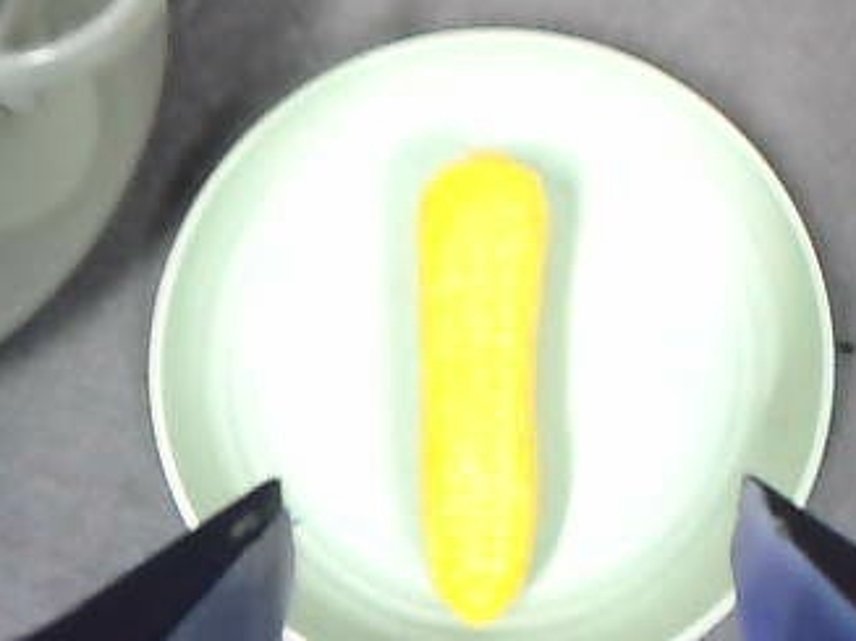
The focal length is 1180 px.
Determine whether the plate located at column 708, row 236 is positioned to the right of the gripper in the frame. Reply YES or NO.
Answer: YES
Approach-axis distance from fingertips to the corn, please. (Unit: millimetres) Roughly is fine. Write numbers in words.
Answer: One hundred eighty-three millimetres
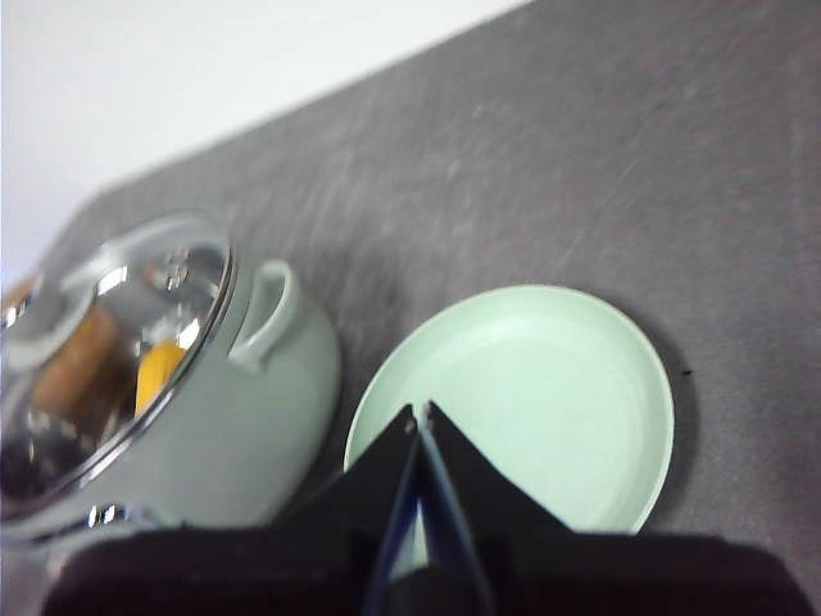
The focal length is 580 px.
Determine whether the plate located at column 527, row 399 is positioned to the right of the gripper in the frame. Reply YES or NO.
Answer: YES
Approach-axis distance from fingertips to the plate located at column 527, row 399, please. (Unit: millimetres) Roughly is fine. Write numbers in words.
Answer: One hundred ninety-five millimetres
